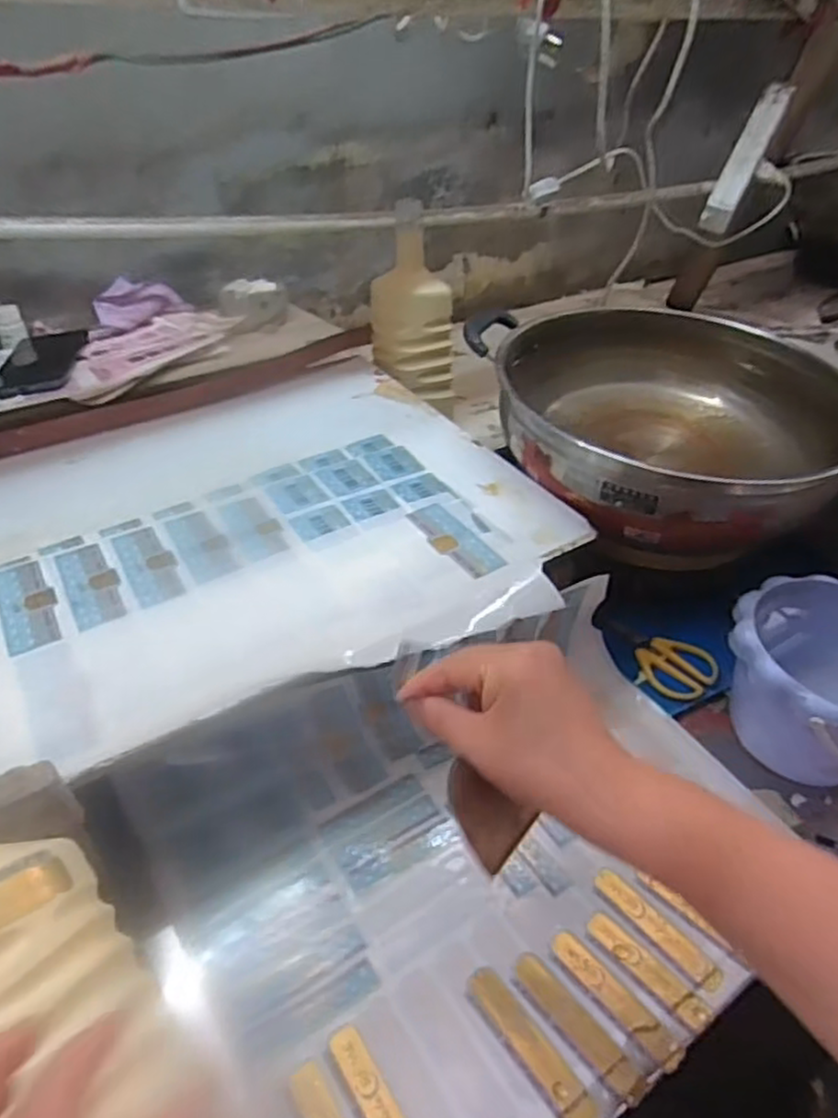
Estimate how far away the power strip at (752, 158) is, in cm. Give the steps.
Endpoints: (785, 83), (707, 233)
Physical size: about 19.8 cm
Size in pixels = sqrt((785 - 707)^2 + (233 - 83)^2) = 169 px
Focal length: about 720 px
Depth = focal length * physical size / size in pixels = 720 * 19.8 / 169 = 84.4 cm
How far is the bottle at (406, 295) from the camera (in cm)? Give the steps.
Endpoints: (410, 199), (414, 394)
Physical size: about 21.7 cm
Size in pixels = sqrt((414 - 410)^2 + (394 - 199)^2) = 195 px
Depth = focal length * physical size / size in pixels = 720 * 21.7 / 195 = 80.1 cm
